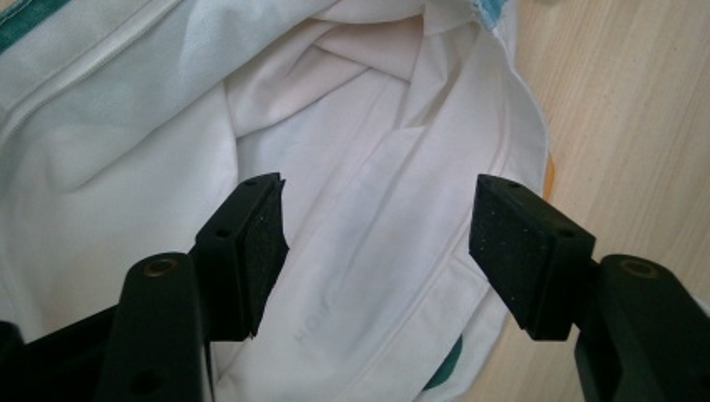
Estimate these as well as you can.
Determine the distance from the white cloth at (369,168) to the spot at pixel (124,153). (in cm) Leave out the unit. 14.5
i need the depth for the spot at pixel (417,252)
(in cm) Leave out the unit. 20.7
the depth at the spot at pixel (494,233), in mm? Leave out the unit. 96
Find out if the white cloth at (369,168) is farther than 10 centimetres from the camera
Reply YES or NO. YES.
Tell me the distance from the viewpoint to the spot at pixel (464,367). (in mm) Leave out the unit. 196
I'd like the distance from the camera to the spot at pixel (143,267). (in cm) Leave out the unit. 7.1
